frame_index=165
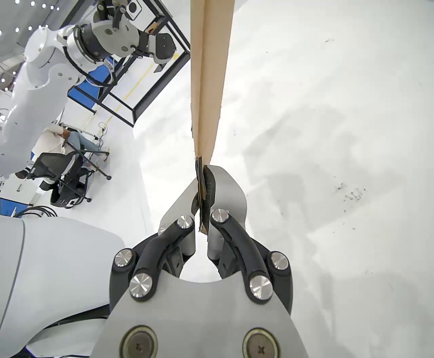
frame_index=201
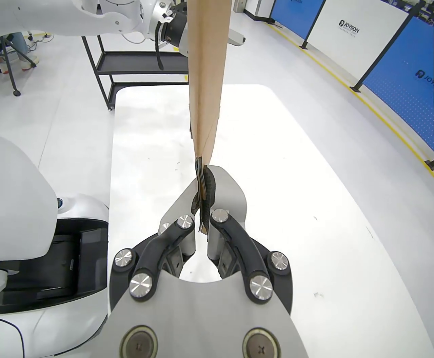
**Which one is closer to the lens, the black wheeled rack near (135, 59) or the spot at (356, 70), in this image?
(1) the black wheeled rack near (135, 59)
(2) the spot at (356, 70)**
1

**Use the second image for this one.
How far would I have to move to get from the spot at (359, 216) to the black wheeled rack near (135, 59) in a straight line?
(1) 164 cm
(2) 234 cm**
1

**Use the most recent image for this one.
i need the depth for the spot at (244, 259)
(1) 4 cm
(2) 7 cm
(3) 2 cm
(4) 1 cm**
2

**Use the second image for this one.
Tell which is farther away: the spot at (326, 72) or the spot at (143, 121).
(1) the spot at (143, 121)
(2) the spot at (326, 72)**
2

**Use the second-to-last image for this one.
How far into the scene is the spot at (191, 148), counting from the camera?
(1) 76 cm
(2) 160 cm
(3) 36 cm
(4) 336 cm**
3

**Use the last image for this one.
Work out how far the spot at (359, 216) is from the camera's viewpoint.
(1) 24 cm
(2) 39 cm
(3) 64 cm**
2

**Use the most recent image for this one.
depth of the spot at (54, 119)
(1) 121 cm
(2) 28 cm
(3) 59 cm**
1

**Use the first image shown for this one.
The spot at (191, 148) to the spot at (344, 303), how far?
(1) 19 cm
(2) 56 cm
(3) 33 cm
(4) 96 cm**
3

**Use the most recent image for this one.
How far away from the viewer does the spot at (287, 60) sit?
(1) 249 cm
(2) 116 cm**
1

